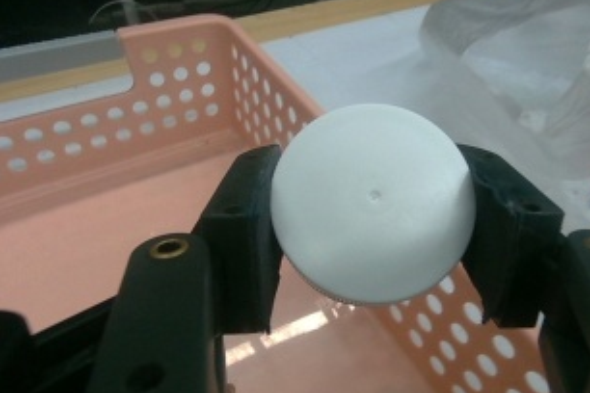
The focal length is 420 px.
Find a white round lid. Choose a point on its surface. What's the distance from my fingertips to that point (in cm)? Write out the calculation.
Where the fingertips would meet: pixel (362, 188), depth ≈ 10.8 cm
White round lid: pixel (373, 191), depth ≈ 7.7 cm
Forward = object depth − fingertip depth = 7.7 − 10.8 = -3.1 cm
Right of the fingertips ≈ 0.1 cm
Down from the fingertips ≈ 0.2 cm
Straight-line distance = √(forward² + right² + down²) = √((-3.1)² + 0.1² + 0.2²) = 3.1 cm
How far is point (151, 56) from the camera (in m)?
0.249
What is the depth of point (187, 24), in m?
0.250
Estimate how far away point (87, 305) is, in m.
0.213
